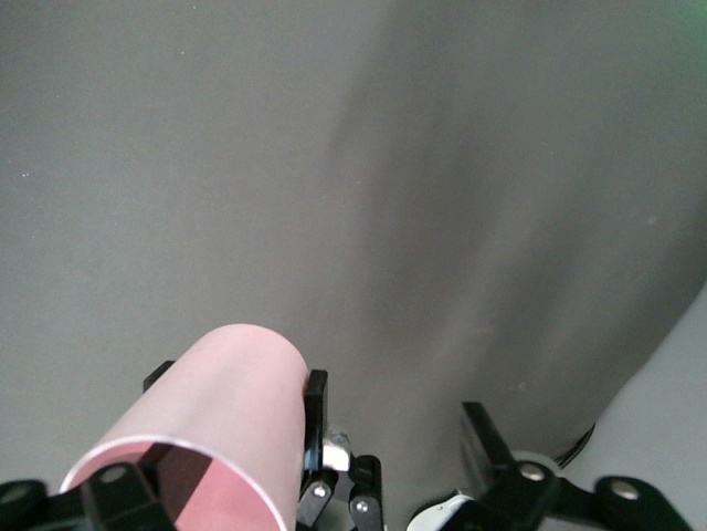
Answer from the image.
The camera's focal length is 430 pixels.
- Need depth of the cup located at (220, 410) from the camera. No need to be exact.
- I'd say 131 mm.
- Find the distance between the point at (581, 95) and the camera. No need to be exact.
- Maybe 517 mm.
- Could you work out the distance between the point at (263, 170) and the cup located at (220, 410)? No need to be exact.
- approx 394 mm
- camera to the point at (388, 315) distance pls
No need to be exact.
- About 602 mm.
